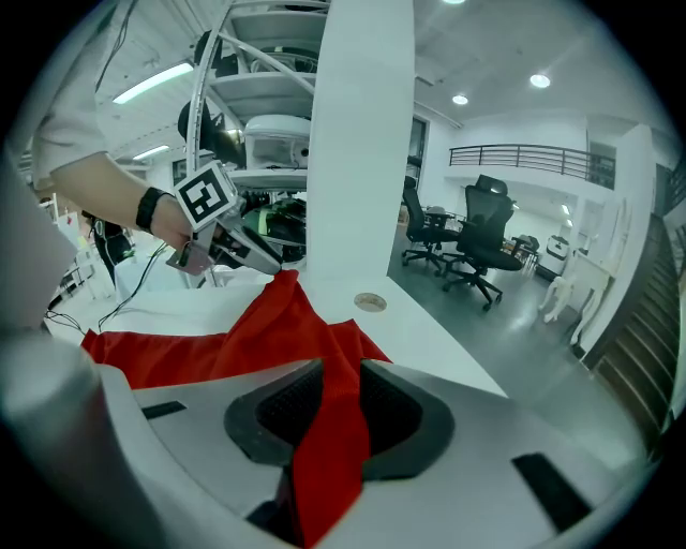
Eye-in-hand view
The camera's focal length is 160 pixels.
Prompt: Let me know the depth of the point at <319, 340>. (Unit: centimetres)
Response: Roughly 17.0 cm.

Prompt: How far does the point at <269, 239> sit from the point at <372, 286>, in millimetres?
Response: Estimated: 560 mm.

